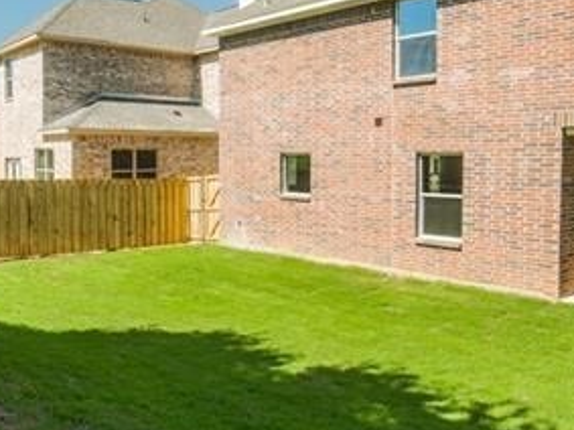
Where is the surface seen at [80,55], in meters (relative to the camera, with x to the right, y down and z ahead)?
(-7.10, -5.53, 21.15)

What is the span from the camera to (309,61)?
47.0 ft

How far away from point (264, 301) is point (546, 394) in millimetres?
5135

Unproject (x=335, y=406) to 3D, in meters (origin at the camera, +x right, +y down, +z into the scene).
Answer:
(0.46, 1.73, 6.16)

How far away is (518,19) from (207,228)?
33.9 ft

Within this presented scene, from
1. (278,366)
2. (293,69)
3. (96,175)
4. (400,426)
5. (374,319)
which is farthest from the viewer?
(96,175)

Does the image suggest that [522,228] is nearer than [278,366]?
No

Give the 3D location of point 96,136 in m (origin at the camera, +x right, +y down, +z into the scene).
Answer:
(-5.88, -2.49, 19.39)

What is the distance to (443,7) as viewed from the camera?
11441 millimetres

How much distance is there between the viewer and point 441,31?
455 inches

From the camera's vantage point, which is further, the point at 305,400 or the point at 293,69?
the point at 293,69

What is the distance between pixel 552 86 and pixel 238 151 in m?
8.71

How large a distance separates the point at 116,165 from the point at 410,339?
1383cm

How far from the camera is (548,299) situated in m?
10.4

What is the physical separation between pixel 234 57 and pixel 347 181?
5.32 m

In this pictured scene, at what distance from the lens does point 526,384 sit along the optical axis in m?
6.87

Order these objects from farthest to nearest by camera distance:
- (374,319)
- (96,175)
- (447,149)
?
1. (96,175)
2. (447,149)
3. (374,319)

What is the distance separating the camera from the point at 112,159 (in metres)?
19.9

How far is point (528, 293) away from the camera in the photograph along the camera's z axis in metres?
10.7

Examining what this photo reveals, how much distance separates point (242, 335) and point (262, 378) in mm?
1789

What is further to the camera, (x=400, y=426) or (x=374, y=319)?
(x=374, y=319)

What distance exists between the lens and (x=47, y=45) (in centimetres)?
2047

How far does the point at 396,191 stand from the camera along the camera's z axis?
12672mm
